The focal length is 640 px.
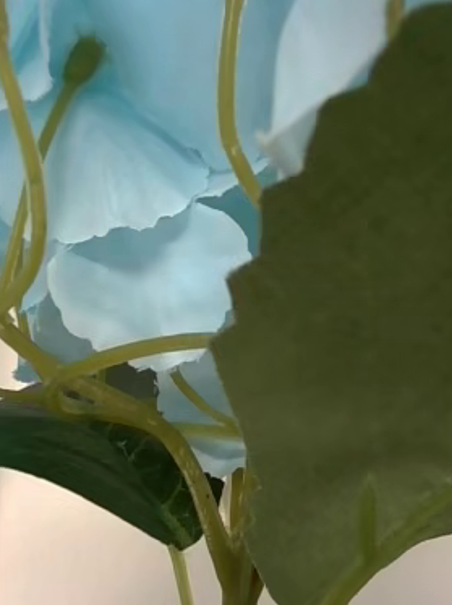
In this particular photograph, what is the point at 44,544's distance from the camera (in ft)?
0.87

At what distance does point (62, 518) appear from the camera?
0.27m

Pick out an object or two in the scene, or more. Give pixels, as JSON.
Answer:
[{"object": "blue flower", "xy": [127, 83]}]

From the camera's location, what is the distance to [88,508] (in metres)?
0.27

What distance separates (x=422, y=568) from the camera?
266 mm

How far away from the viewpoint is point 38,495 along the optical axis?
27.1cm

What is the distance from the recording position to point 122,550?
26.5 centimetres

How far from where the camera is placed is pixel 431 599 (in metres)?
0.26
